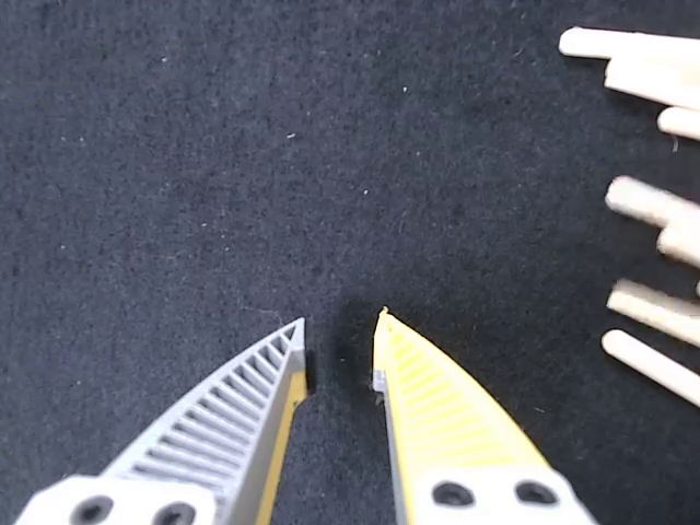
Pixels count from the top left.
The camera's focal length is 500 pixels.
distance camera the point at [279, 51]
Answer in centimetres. 12.9 centimetres
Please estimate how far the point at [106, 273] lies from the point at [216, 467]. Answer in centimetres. 7.8 centimetres
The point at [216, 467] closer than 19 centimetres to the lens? Yes
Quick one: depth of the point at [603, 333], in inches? 4.6 inches
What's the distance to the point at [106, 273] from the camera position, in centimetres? 13.6 centimetres
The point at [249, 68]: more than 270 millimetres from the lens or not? No
